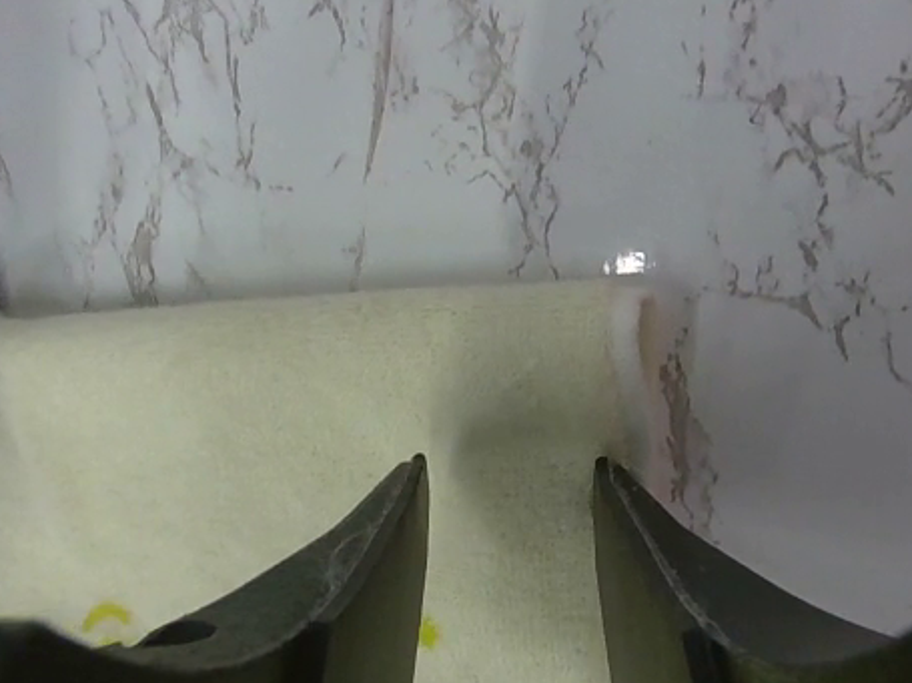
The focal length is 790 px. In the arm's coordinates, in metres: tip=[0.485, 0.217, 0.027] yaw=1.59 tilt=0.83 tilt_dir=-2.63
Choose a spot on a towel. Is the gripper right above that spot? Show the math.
Towel: at (245, 411)
Spot straight below the gripper: (531, 471)
Gap right in the picture ≈ -0.076 m
Gap up in the picture ≈ 0.005 m
Picture right, in the arm's axes = (cos(yaw), sin(yaw)) = (cos(1.59), sin(1.59)) = (-0.019, 1.000)
Picture up, in the arm's axes = (-sin(yaw), cos(yaw)) = (-1.000, -0.019)
Move = gap right × picture right + gap up × picture up = -0.076 × (-0.019, 1.000) + 0.005 × (-1.000, -0.019) = (-0.004, -0.076) m
New position = tip + move = (0.485, 0.217) + (-0.004, -0.076) = (0.481, 0.141) m
Length of the move = √((-0.004)² + (-0.076)²) = 0.076 m
Lined up (within 0.02 m)? 0.076 ≥ 0.02, so no
